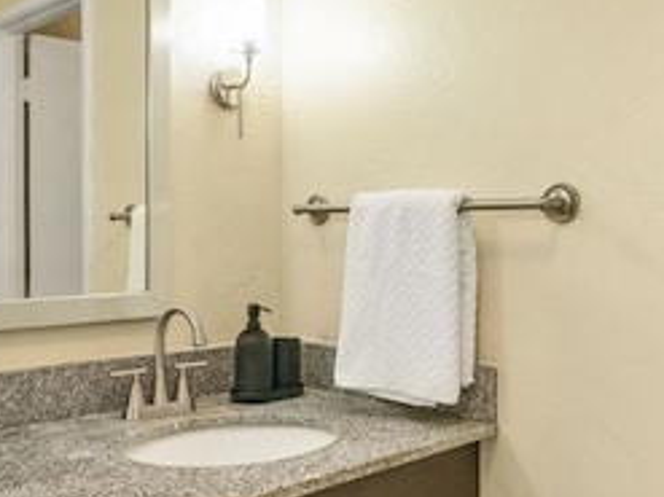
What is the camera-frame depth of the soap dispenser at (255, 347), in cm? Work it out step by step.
Opposite edges: (257, 302), (250, 403)
Physical size parallel to the image plane ≈ 21.0 cm
Size in the image = √((257 - 250)² + (403 - 302)²) = 101 px
Focal length ≈ 780 px
Distance from the camera = focal length · physical size / size in the image = 780 · 21.0 / 101 = 162.2 cm
